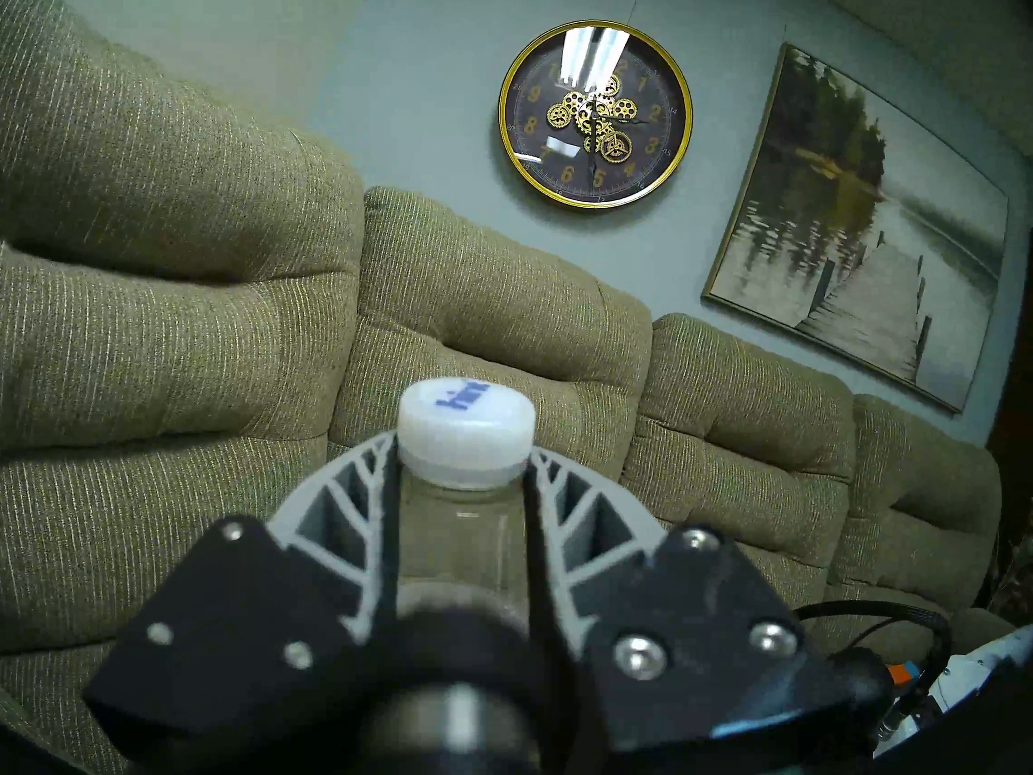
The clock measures 2 feet across.
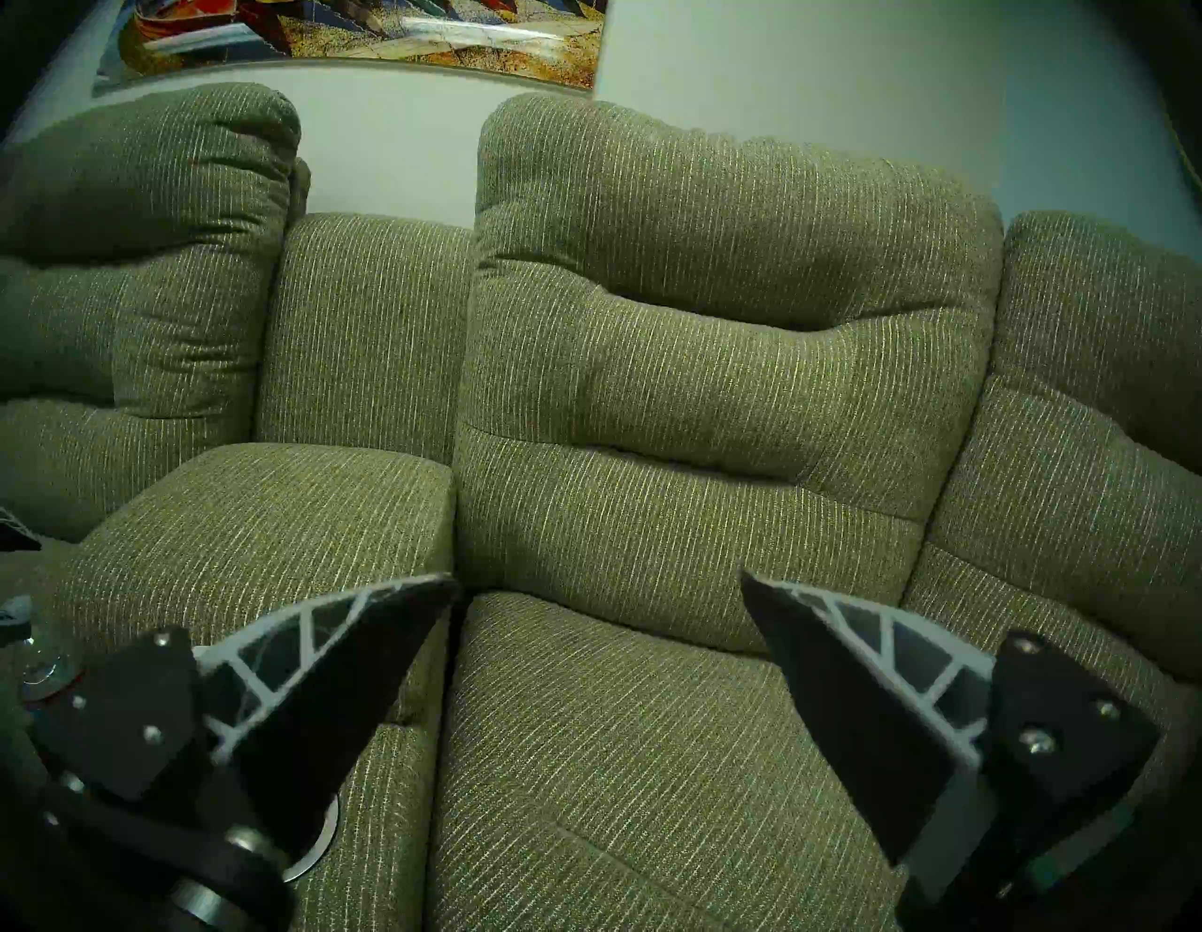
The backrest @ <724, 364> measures 2 feet across.
